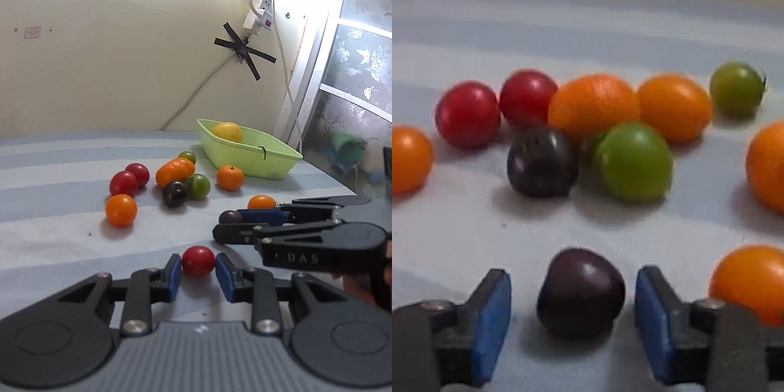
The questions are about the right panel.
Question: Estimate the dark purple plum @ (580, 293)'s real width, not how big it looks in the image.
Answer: I'd put it at 24 millimeters.

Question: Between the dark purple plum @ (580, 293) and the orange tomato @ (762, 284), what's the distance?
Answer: I'd say 51 millimeters.

